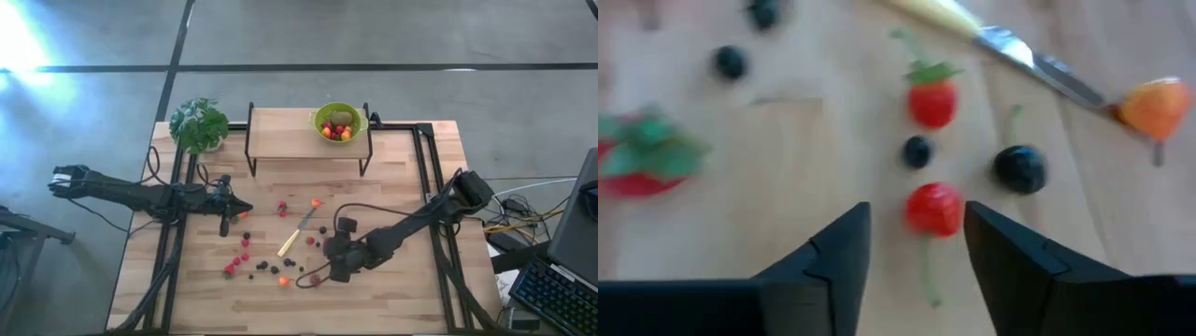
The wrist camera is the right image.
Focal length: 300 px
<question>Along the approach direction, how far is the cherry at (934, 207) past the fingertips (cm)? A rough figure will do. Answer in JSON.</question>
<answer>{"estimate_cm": 2}</answer>
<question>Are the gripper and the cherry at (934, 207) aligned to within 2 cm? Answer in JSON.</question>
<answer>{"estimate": true}</answer>
